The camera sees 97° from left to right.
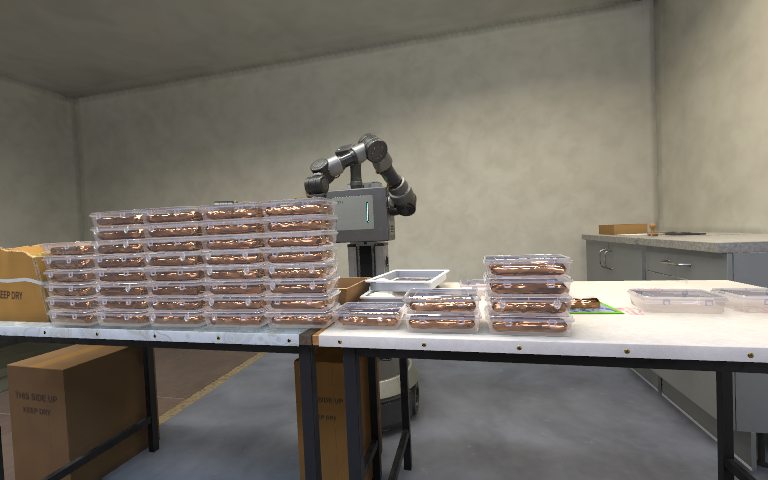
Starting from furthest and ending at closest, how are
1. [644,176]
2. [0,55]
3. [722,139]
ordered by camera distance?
[0,55] → [644,176] → [722,139]

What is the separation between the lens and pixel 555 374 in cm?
219.7

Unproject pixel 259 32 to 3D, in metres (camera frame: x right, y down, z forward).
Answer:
(-1.056, -1.761, 2.905)

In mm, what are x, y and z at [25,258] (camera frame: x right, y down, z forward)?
(-1036, 53, 989)

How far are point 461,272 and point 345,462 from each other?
2.173m

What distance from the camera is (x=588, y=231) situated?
2853 millimetres

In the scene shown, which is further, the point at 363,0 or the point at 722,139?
the point at 363,0

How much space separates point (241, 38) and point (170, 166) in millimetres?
1666

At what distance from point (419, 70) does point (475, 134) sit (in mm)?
787

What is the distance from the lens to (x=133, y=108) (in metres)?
3.866

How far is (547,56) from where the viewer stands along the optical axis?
113.23 inches

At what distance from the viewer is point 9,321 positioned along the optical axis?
1.028 metres

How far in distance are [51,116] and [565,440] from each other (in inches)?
218.93

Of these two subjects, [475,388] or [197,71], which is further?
[197,71]

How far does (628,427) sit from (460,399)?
2.577 ft

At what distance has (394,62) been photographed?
3172mm

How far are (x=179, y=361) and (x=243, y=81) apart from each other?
2.735 meters

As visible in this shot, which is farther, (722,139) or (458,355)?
(722,139)

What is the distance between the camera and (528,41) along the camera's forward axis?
2.905 m

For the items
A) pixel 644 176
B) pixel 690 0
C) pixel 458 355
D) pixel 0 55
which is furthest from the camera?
pixel 0 55

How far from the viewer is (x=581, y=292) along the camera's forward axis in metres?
1.075

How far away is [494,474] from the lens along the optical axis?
133.8 centimetres

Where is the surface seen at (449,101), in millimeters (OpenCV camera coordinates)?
(588, -1243, 3072)
